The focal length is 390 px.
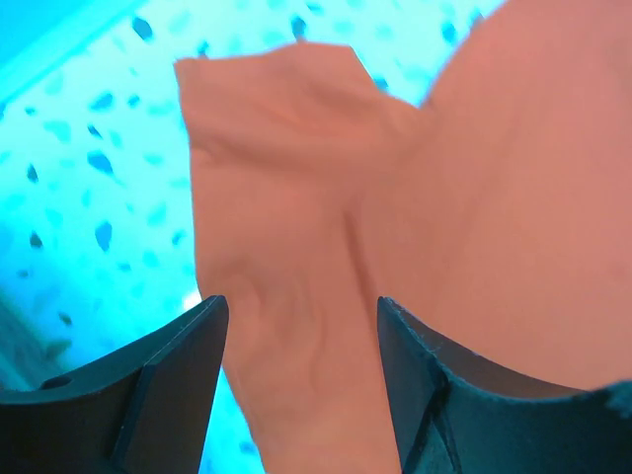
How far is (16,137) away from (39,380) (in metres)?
0.173

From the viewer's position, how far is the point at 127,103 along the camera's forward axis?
0.914 feet

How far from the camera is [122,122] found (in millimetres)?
279

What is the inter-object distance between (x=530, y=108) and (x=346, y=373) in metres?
0.249

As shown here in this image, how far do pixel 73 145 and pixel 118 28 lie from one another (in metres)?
0.091

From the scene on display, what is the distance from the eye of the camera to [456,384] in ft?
0.228

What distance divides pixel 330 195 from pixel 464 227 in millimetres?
106

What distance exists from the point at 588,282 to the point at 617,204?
0.217 ft

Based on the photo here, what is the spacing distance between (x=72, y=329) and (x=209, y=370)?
0.712ft

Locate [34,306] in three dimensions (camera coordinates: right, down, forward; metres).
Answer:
(-0.211, 0.049, 0.278)

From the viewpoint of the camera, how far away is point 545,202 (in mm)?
298

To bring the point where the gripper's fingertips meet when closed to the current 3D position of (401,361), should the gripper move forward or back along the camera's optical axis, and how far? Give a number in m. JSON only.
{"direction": "back", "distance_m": 0.042}

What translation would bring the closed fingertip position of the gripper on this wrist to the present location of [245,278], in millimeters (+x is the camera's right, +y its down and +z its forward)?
(-49, 4, 138)

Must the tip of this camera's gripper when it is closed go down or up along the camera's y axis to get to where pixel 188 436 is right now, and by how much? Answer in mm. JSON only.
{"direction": "down", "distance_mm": 29}

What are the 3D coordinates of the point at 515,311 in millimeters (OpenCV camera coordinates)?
(151, 56, 298)

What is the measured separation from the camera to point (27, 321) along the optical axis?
27.8 cm

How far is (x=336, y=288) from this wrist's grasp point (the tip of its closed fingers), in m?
0.144

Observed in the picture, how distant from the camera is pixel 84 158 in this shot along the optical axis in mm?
278

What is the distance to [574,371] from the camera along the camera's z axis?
0.302 metres

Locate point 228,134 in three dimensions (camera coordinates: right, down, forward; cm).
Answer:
(-6.9, -7.8, 28.3)

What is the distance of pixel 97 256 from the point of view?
28.0cm

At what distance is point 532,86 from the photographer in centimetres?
29.5
